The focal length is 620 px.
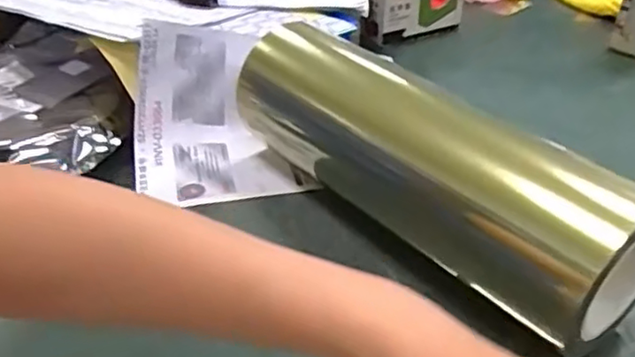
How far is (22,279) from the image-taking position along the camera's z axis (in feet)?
0.85

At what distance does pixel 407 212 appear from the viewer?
52.7cm

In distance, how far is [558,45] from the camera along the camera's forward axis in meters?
0.83

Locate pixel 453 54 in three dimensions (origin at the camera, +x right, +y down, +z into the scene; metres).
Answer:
(0.175, -0.158, 0.824)

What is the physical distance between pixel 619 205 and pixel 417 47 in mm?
525

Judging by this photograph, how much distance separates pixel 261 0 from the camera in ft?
2.60

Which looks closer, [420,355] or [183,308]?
[420,355]

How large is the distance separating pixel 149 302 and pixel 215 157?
1.219 ft

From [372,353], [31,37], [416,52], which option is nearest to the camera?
[372,353]

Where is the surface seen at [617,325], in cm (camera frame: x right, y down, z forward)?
(21.3, 10.5, 43.1)

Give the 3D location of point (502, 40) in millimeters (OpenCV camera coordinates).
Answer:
(247, -182, 852)

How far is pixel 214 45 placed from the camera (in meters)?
0.64

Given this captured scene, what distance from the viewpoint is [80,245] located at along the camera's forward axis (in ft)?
0.84

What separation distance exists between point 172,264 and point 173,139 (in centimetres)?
38.0

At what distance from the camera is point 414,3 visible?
84.0 centimetres

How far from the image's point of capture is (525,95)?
0.73 m

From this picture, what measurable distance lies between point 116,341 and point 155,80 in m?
0.29

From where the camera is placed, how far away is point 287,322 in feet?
0.81

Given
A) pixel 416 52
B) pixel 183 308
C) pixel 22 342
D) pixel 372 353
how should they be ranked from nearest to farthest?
pixel 372 353 < pixel 183 308 < pixel 22 342 < pixel 416 52

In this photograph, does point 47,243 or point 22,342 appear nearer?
point 47,243

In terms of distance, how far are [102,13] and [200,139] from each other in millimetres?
174

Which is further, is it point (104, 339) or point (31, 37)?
point (31, 37)

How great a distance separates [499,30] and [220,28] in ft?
1.34
